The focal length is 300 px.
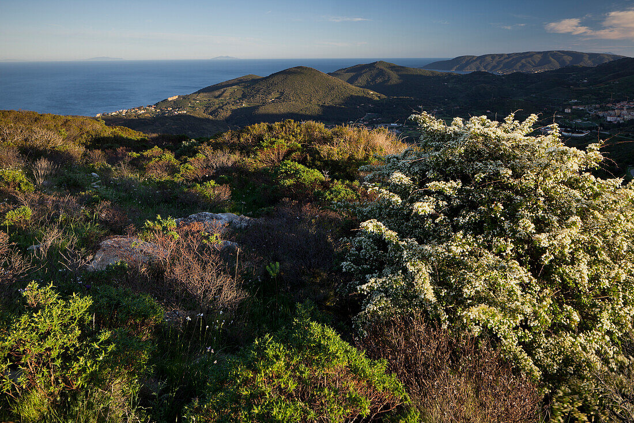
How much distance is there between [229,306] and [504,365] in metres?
2.76

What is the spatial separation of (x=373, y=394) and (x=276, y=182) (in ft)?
22.9

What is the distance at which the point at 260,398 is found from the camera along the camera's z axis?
167 centimetres

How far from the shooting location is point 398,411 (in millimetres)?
2016

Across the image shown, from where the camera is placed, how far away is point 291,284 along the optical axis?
4008 millimetres

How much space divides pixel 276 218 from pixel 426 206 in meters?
3.63

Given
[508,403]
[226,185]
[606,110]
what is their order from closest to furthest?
[508,403], [226,185], [606,110]

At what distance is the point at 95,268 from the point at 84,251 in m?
0.52

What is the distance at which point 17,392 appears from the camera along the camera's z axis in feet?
6.31

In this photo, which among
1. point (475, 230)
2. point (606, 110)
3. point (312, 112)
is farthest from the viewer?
point (312, 112)

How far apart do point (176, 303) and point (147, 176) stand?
8240mm

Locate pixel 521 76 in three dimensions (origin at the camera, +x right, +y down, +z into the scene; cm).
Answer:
(5344, -3518, 7706)

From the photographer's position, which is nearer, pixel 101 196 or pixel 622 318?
pixel 622 318

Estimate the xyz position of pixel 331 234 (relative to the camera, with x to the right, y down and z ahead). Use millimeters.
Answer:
(234, 358, 4703)

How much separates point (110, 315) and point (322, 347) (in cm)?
201

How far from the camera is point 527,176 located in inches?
116

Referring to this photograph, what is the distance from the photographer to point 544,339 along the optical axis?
2586 mm

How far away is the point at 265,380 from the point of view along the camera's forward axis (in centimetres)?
173

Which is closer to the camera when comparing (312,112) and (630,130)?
(630,130)

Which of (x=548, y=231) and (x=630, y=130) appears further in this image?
(x=630, y=130)

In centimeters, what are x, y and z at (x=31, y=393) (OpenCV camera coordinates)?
(-176, 112, 182)

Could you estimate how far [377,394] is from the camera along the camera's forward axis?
1.89 m

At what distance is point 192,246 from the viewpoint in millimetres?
4254
